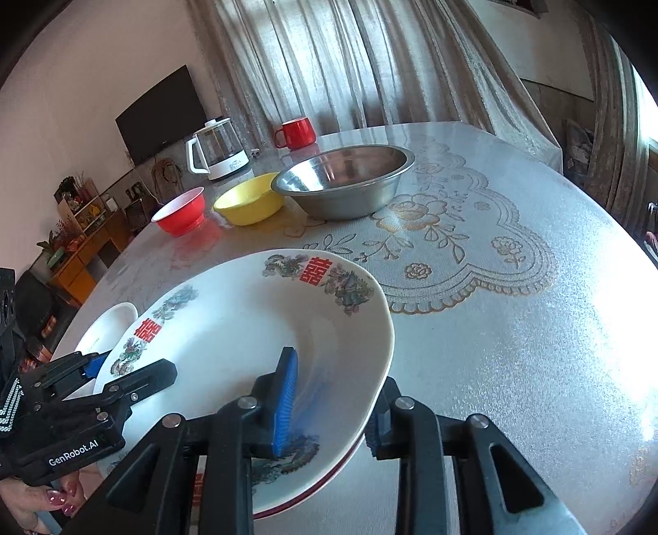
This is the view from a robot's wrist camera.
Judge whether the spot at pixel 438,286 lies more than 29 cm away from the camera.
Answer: Nope.
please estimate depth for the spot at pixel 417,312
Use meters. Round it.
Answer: It's roughly 0.17 m from the lens.
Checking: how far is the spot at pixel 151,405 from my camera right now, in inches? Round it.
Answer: Estimated at 5 in.
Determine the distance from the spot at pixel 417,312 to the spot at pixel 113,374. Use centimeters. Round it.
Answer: 22 cm or so.
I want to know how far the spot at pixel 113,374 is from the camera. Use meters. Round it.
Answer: It's about 0.13 m away.
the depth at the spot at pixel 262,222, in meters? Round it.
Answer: Approximately 0.34 m.
